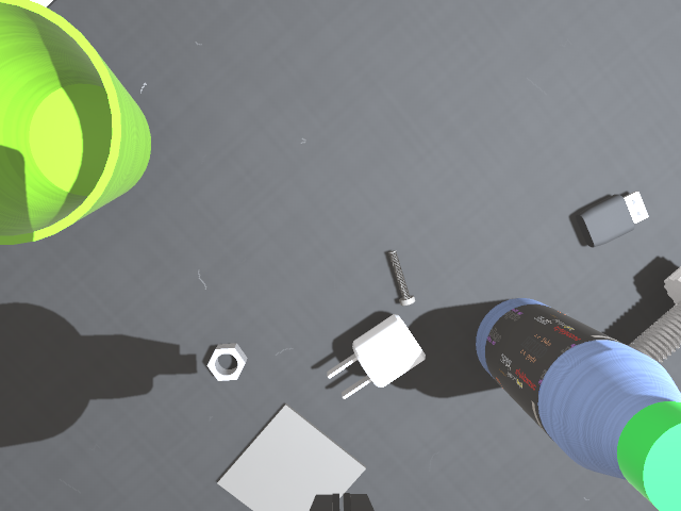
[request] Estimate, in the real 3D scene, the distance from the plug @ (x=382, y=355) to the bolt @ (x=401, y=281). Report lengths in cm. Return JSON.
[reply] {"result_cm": 4}
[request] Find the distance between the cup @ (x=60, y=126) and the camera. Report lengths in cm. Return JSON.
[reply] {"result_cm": 25}
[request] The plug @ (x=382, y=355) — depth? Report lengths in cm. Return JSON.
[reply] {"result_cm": 25}
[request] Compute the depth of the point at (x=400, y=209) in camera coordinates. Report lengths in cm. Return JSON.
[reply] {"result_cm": 27}
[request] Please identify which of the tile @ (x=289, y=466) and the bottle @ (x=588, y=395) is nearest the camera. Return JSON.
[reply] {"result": "bottle"}
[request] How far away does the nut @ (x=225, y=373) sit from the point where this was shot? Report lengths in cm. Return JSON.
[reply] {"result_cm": 27}
